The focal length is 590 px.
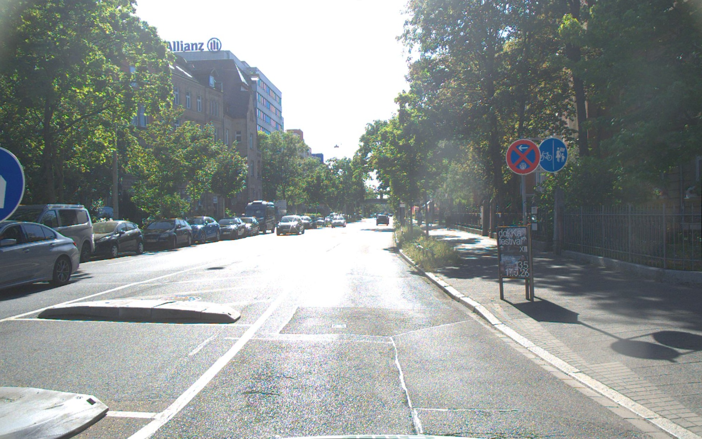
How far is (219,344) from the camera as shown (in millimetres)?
7027

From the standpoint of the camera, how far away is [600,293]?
10.3 meters

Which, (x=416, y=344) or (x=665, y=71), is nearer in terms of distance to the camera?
(x=416, y=344)

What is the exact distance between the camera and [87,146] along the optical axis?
30.8 m

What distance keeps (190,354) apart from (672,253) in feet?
37.9

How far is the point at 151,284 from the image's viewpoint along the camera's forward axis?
1302cm

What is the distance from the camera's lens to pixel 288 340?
726 centimetres

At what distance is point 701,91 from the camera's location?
11.6 meters

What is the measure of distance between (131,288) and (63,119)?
18.7 metres

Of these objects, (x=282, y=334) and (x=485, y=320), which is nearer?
(x=282, y=334)

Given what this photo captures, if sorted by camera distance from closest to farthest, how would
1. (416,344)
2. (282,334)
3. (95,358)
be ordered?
(95,358)
(416,344)
(282,334)

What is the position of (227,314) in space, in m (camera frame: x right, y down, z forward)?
(-1.90, 1.38, 8.71)

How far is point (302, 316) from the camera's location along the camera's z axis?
9232 mm

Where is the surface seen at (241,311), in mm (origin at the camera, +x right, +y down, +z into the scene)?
(-1804, 1420, 9238)

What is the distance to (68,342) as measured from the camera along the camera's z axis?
23.2ft

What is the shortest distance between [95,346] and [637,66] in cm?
1190

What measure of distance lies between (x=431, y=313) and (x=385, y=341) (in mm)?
2372

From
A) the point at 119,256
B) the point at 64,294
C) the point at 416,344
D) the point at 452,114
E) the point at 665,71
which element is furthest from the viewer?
the point at 452,114

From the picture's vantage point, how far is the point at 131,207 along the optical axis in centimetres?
4489

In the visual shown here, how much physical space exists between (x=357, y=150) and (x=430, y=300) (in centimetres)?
6137

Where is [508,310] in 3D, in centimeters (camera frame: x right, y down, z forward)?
(244, 144, 947)

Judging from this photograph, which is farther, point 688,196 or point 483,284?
point 688,196

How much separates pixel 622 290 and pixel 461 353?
5.06m
